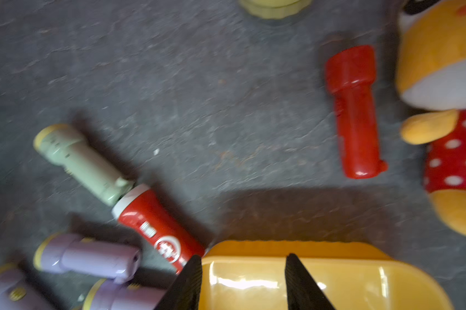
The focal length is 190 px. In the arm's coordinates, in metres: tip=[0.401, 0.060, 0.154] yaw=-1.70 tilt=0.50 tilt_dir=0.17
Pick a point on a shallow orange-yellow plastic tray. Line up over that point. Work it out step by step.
Shallow orange-yellow plastic tray: pixel (381, 293)
Going straight down, the gripper lands at: (260, 206)
Error right in the picture ≈ 0.140 m
Error up in the picture ≈ -0.089 m
Picture right, in the arm's axes = (cos(yaw), sin(yaw)) = (cos(-1.70), sin(-1.70)) = (-0.129, -0.992)
Picture up, in the arm's axes = (-sin(yaw), cos(yaw)) = (0.992, -0.129)
Move = error right × picture right + error up × picture up = 0.140 × (-0.129, -0.992) + (-0.089) × (0.992, -0.129) = (-0.106, -0.127) m
New position = tip + move = (0.401, 0.060) + (-0.106, -0.127) = (0.295, -0.067) m
Distance to move = √((-0.106)² + (-0.127)²) = 0.165 m
Already lined up (within 0.02 m)? 0.165 ≥ 0.02, so no
